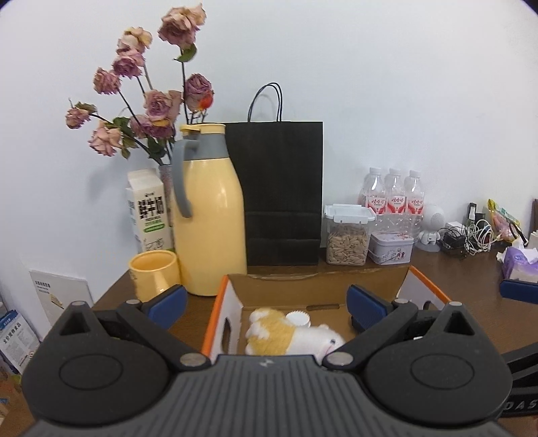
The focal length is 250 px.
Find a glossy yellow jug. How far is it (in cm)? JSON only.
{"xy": [208, 213], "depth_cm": 41.9}
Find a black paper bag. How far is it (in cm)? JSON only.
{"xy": [277, 158], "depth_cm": 53.8}
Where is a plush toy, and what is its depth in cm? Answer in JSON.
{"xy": [271, 334], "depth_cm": 26.7}
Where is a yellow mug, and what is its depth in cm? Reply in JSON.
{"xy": [150, 276], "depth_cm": 39.3}
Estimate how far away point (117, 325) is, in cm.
7.9
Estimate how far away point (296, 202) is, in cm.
55.9
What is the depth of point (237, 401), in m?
0.045
